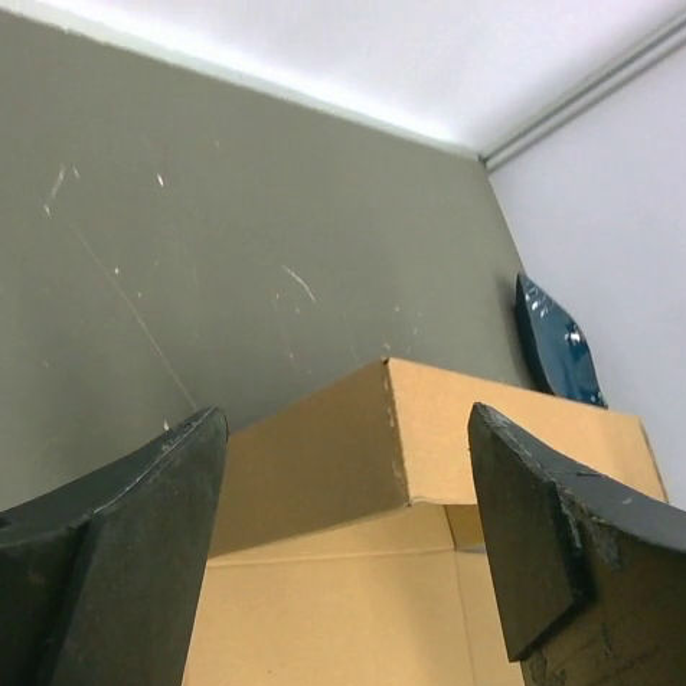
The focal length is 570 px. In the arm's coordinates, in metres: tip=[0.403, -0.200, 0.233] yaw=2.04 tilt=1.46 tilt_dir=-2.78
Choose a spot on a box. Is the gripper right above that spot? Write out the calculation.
Box: at (349, 580)
Where the gripper would land: (75, 547)
Error right in the picture ≈ 0.191 m
Error up in the picture ≈ 0.005 m (measured in the arm's xy plane; from this camera angle, the point appears below the landing spot)
Picture right, in the arm's axes = (cos(yaw), sin(yaw)) = (cos(2.04), sin(2.04)) = (-0.452, 0.892)
Picture up, in the arm's axes = (-sin(yaw), cos(yaw)) = (-0.892, -0.452)
Move = error right × picture right + error up × picture up = 0.191 × (-0.452, 0.892) + 0.005 × (-0.892, -0.452) = (-0.091, 0.168) m
Goal = tip + move = (0.403, -0.200) + (-0.091, 0.168) = (0.312, -0.032) m
Length of the move = √((-0.091)² + 0.168²) = 0.191 m
Lined up (within 0.02 m)? 0.191 ≥ 0.02, so no
